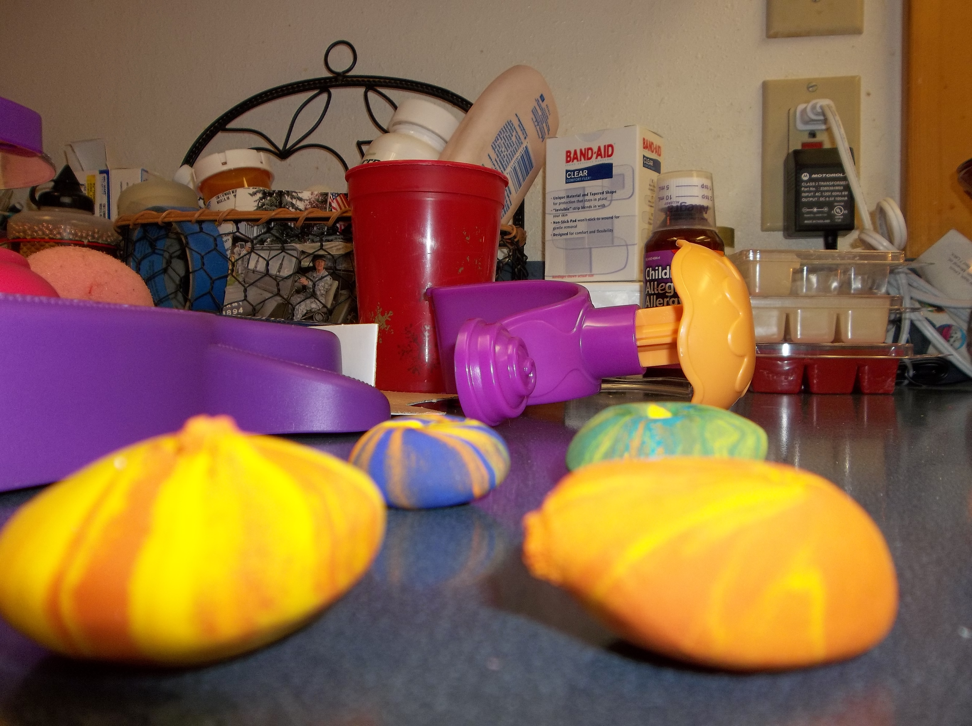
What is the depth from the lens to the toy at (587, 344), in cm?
29.5
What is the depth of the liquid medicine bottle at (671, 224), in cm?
47.8
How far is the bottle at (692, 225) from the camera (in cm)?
47.8
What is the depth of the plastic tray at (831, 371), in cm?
52.2
